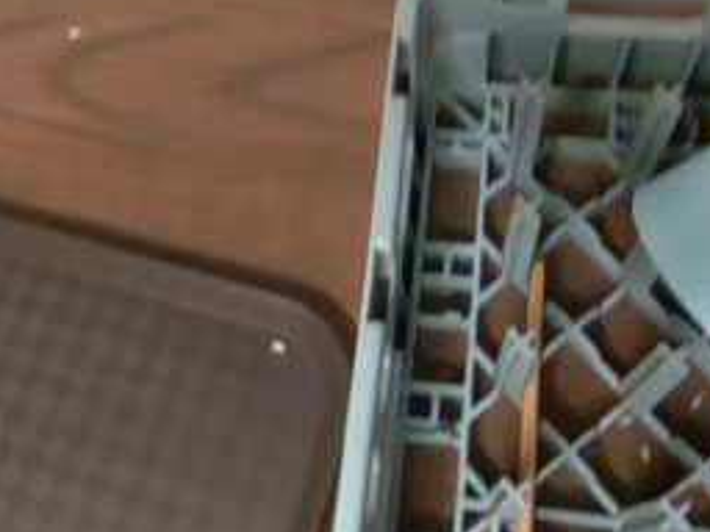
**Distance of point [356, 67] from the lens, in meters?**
Roughly 0.487 m.

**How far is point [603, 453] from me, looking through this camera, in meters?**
Depth: 0.399 m.

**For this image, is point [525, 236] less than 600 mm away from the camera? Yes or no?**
yes

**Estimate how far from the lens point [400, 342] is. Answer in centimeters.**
Somewhere near 38.5 cm.

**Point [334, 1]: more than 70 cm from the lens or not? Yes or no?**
no

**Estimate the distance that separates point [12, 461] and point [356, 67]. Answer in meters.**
Around 0.267 m.

